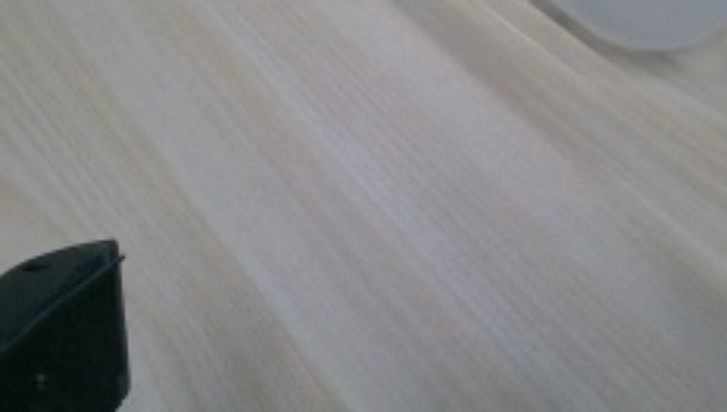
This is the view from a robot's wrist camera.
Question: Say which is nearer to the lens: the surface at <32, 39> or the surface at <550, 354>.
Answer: The surface at <550, 354> is the nearer one.

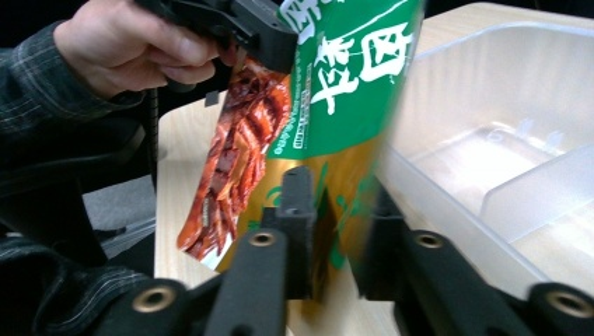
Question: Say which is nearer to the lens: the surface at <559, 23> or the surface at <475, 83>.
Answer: The surface at <475, 83> is the nearer one.

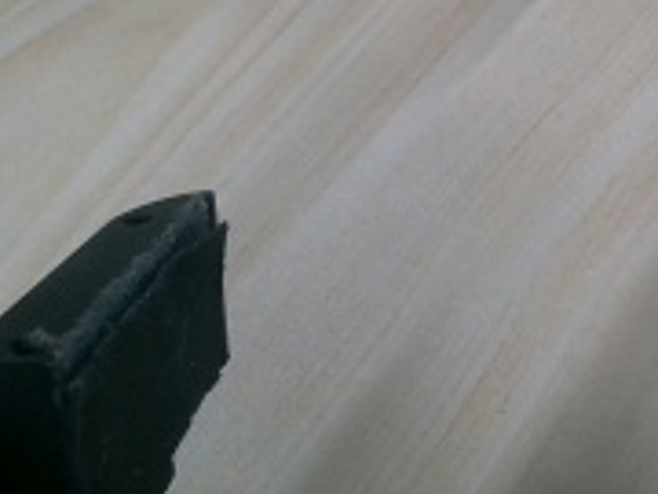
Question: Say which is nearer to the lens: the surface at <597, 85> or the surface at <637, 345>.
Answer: The surface at <637, 345> is the nearer one.

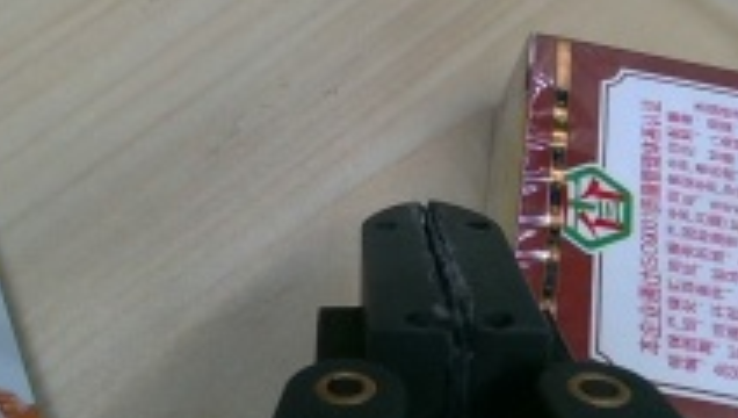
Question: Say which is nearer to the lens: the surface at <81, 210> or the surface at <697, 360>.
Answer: The surface at <697, 360> is the nearer one.

